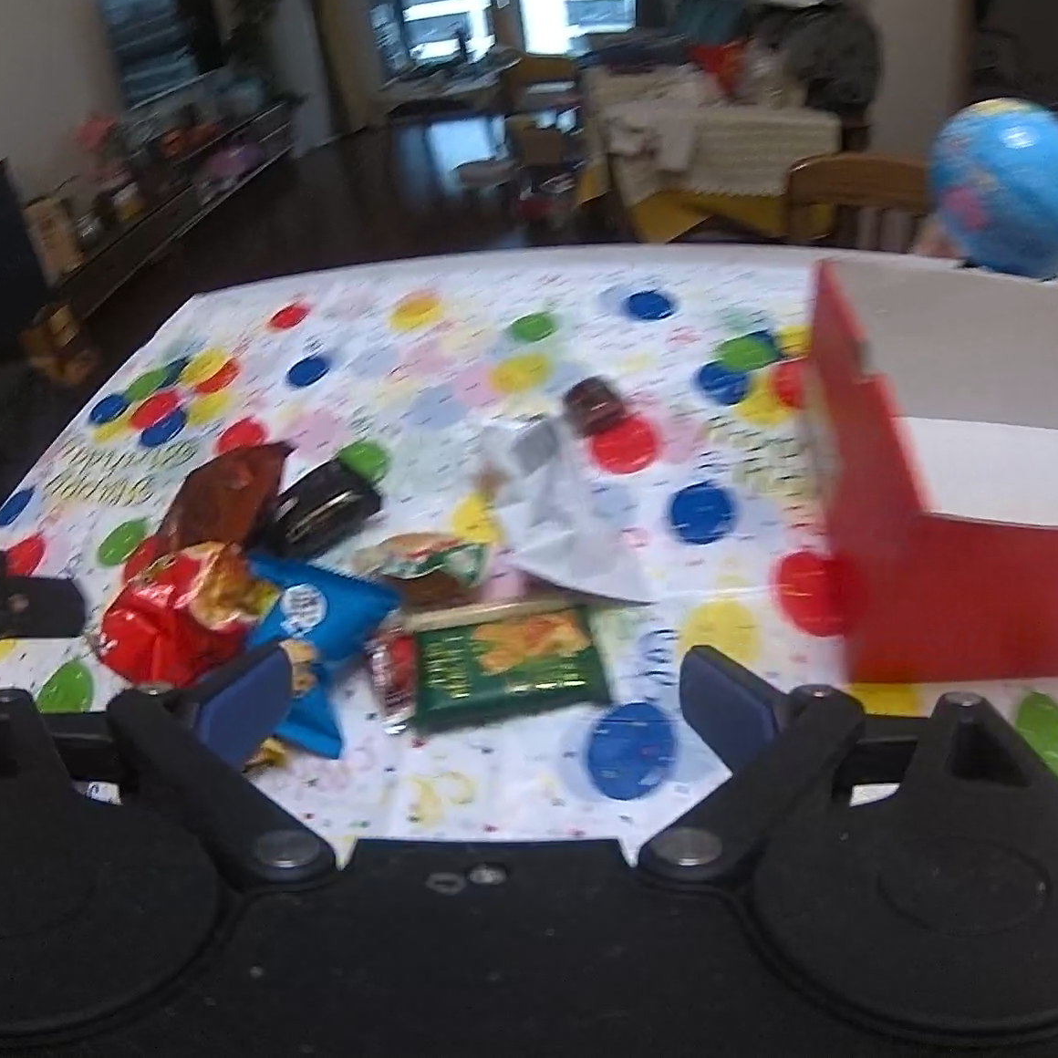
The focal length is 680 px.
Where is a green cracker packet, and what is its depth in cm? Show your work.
Location: (516, 664)
Edges: (417, 682), (598, 654)
Size in pixels = sqrt((598 - 417)^2 + (682 - 654)^2) = 183 px
Real size: about 8.2 cm
Depth = focal length * real size / size in pixels = 680 * 8.2 / 183 = 30.5 cm
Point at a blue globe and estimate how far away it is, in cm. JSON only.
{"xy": [1013, 179], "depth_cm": 31.4}
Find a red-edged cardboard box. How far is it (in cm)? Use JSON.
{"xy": [1023, 454], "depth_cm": 35.1}
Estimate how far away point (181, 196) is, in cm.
286.0
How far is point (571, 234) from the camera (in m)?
2.365
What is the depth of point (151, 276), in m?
2.802
